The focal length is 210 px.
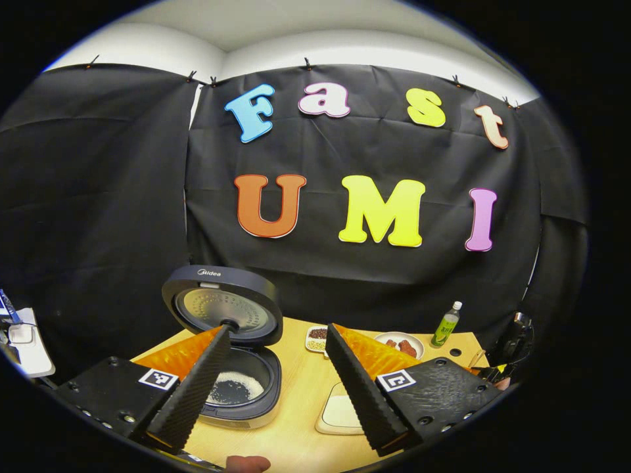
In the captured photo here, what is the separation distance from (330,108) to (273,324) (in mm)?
890

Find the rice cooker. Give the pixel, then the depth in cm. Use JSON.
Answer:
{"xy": [234, 368], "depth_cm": 40.0}

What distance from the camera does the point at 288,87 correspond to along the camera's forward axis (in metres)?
0.738

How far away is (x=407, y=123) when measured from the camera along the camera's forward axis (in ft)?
2.280

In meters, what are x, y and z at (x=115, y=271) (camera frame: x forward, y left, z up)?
(0.552, 0.809, -0.167)

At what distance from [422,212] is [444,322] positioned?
0.472 m

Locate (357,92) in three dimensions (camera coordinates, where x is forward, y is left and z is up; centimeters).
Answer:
(69.6, -21.2, 70.5)

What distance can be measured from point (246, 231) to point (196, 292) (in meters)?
0.584

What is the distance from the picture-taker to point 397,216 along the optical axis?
0.776 m

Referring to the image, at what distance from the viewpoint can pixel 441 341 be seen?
516 mm

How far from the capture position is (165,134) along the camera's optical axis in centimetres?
66.6

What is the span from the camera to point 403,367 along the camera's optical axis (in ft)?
0.267

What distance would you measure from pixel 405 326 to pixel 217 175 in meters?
1.146

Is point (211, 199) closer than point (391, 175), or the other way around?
point (391, 175)

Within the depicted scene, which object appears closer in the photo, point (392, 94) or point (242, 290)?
point (242, 290)

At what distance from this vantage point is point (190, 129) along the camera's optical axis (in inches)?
31.13

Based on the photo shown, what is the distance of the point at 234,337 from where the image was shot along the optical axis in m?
0.379
